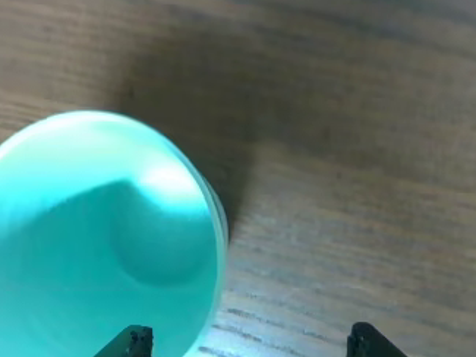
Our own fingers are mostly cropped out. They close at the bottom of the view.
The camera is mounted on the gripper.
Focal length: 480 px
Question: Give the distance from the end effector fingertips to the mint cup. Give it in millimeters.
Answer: 111

